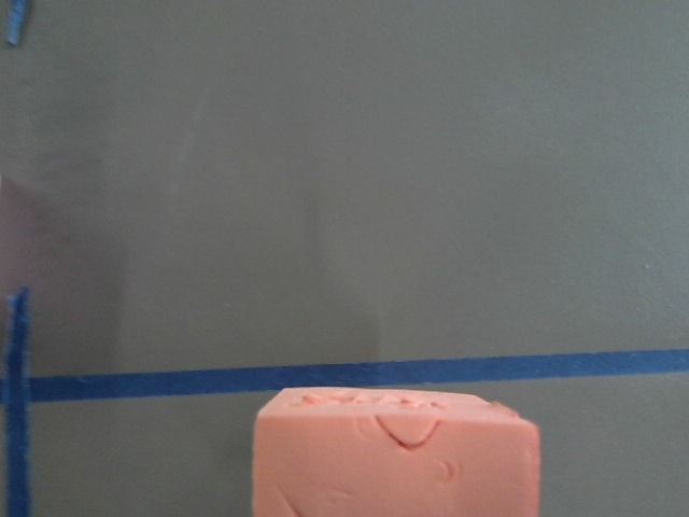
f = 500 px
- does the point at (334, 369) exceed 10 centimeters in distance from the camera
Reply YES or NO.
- YES
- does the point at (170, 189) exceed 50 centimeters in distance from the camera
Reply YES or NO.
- NO
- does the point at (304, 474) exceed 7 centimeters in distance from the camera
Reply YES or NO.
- YES
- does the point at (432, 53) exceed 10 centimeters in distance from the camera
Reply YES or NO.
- YES
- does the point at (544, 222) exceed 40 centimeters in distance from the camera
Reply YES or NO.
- NO
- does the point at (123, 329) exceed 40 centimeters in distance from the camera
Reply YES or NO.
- NO
